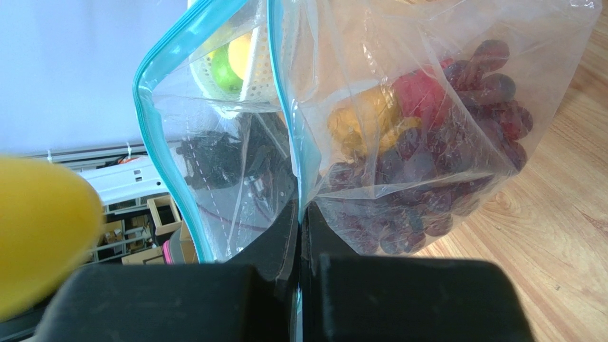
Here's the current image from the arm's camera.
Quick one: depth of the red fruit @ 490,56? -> 24.4 centimeters.
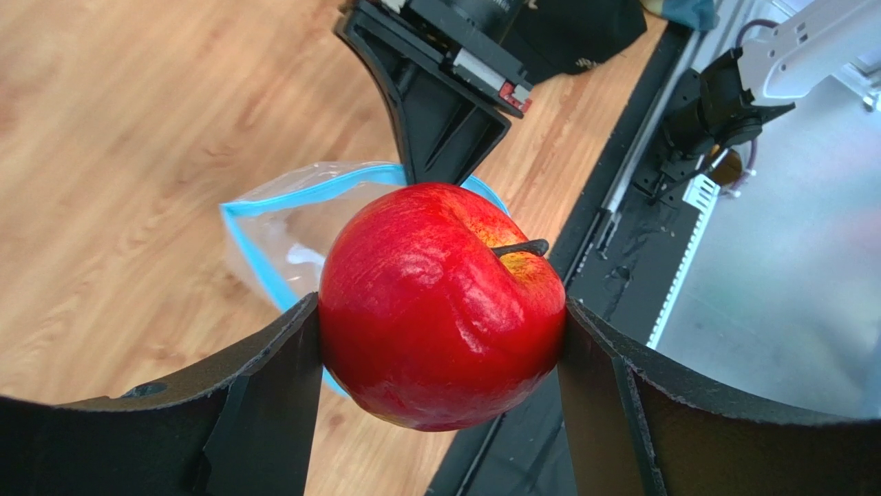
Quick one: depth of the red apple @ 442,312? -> 10.9 centimeters.
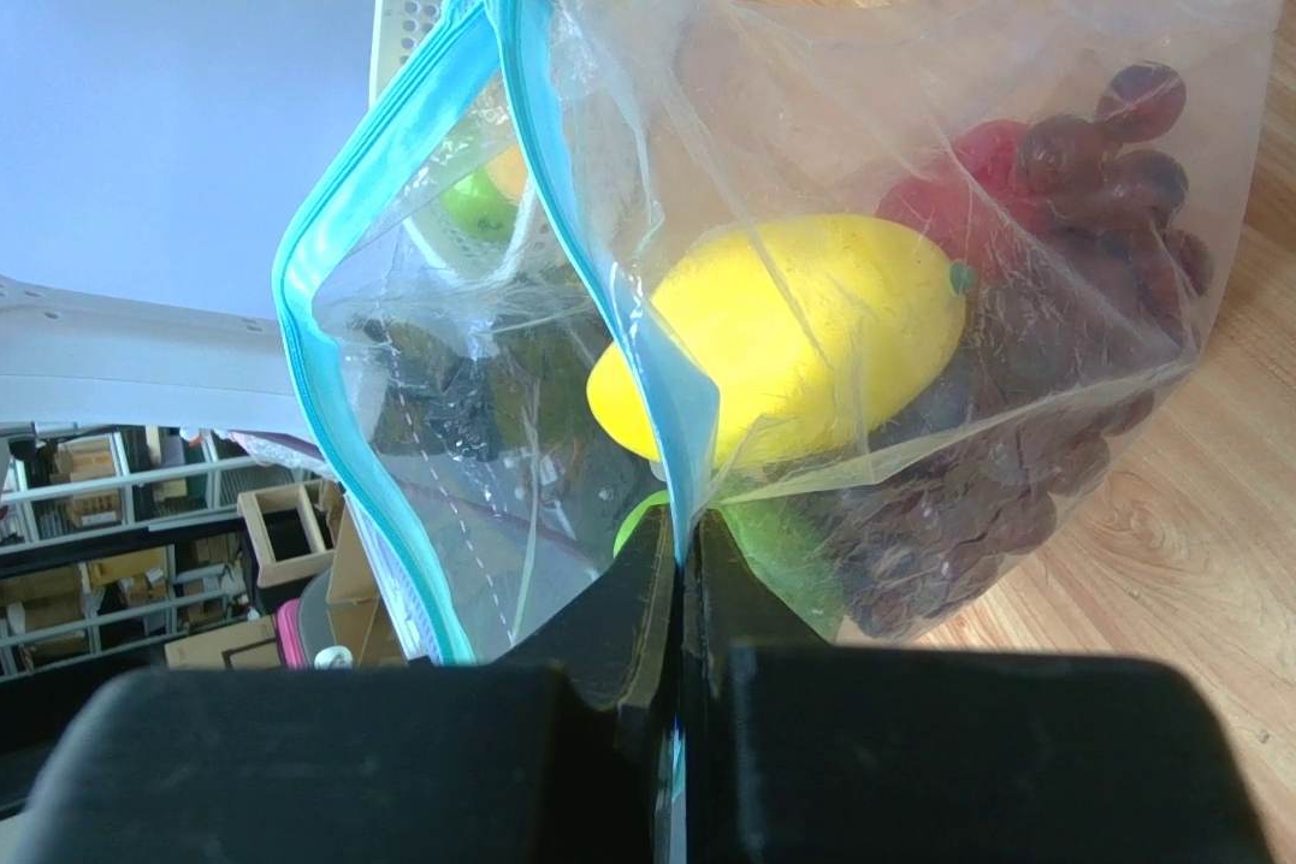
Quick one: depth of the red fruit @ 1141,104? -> 24.5 centimeters.
